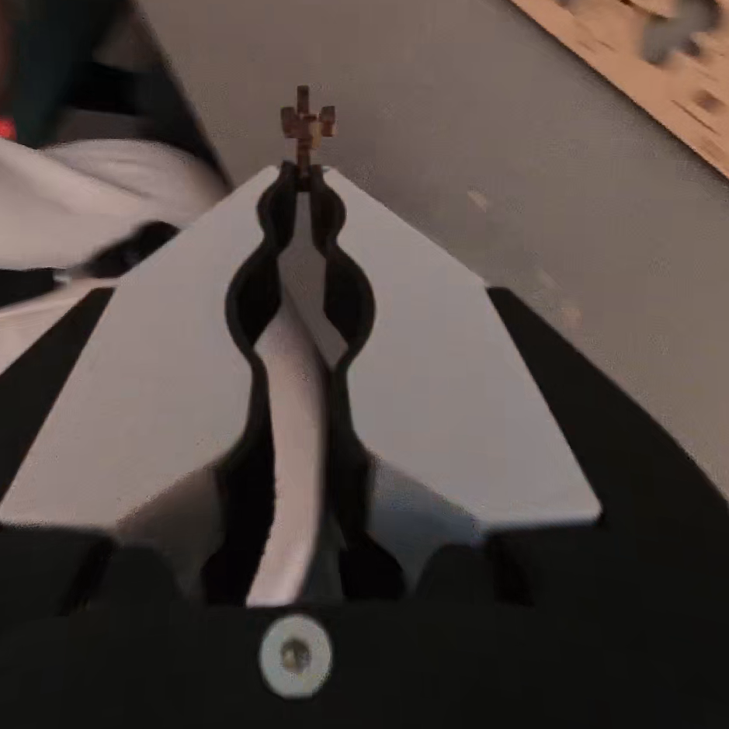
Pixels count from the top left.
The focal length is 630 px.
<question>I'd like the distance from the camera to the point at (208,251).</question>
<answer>9.9 centimeters</answer>
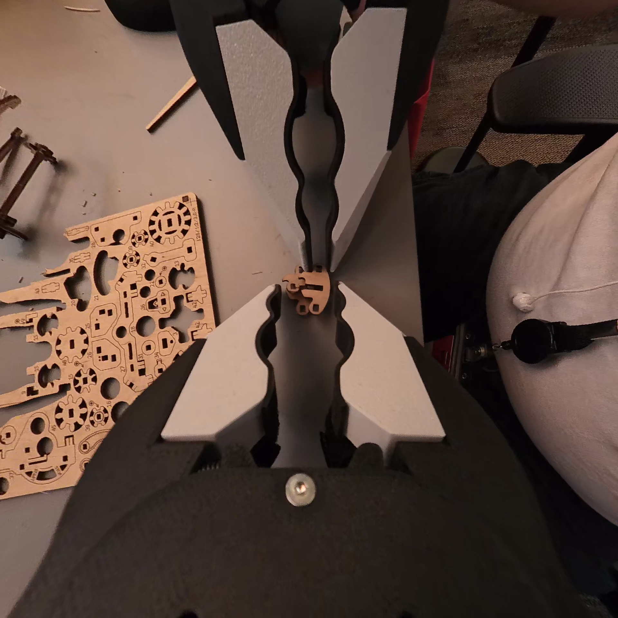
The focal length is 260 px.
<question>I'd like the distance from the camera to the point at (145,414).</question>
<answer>6.8 centimeters</answer>
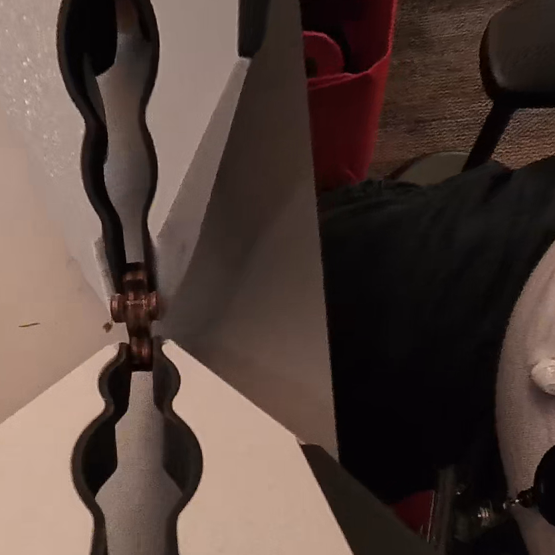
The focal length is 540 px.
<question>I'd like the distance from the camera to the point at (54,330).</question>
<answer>16.8 centimeters</answer>
